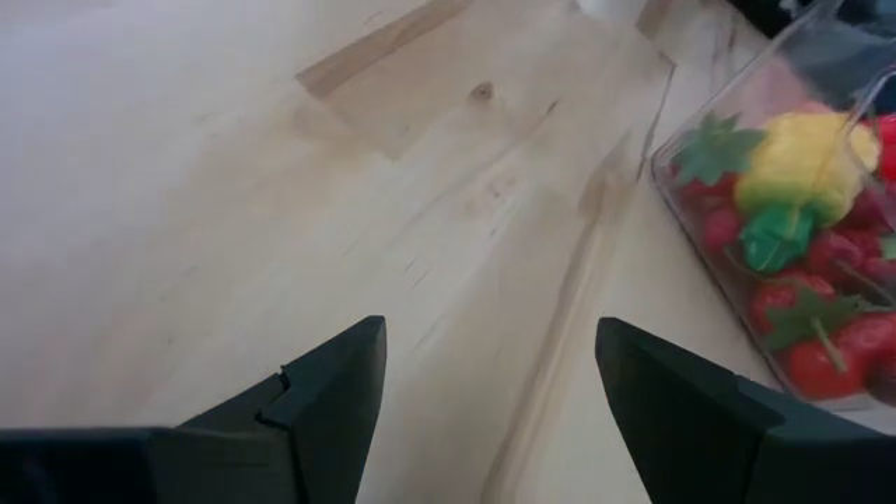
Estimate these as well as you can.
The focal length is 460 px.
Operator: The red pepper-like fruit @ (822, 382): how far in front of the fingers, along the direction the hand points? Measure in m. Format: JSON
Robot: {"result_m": 0.065}
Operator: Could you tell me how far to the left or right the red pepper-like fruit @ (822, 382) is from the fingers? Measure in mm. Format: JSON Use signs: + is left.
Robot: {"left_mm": -148}
